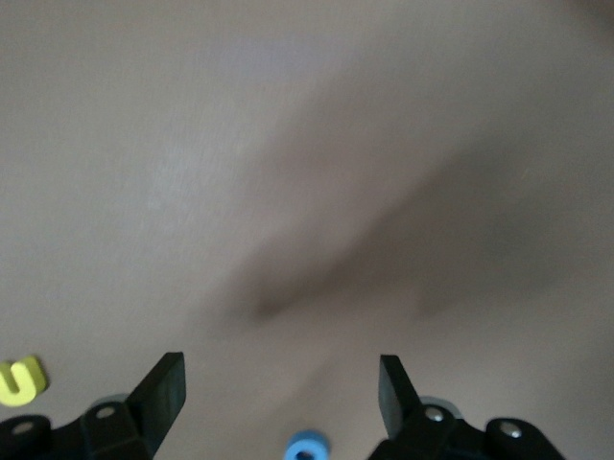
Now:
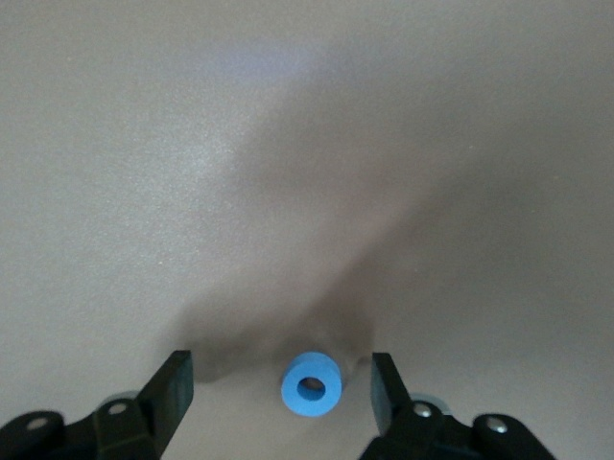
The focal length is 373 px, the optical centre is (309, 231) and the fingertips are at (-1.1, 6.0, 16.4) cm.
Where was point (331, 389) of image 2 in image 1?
[319, 456]
